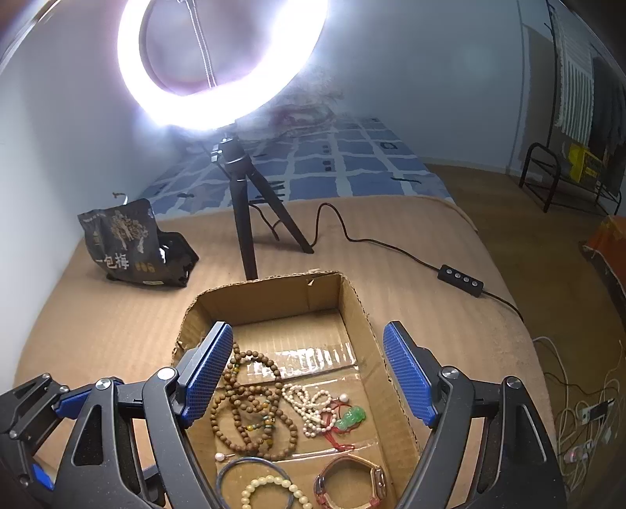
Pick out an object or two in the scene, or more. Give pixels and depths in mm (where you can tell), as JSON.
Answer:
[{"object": "watch", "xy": [352, 486]}, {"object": "cardboard box", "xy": [356, 309], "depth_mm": 215}]

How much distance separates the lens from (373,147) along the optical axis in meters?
0.749

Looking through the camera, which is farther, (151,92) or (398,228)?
(398,228)

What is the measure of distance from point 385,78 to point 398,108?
8.17 inches

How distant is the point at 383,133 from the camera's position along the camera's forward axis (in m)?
0.893

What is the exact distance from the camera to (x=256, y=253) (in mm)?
370

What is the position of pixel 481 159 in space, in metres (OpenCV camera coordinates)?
(1.240, -0.721, 1.277)

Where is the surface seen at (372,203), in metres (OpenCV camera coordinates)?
(0.124, -0.109, 0.444)

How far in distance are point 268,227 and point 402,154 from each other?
538 millimetres

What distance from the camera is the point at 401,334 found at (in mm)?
98

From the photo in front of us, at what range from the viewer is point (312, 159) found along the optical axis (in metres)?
0.683

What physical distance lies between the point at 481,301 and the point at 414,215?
0.677ft

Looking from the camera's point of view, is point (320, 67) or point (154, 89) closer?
point (154, 89)

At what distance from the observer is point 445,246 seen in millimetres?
340

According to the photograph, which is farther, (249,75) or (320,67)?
(320,67)

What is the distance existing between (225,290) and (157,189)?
0.695 m

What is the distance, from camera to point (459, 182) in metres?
1.179

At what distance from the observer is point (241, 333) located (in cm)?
25.9
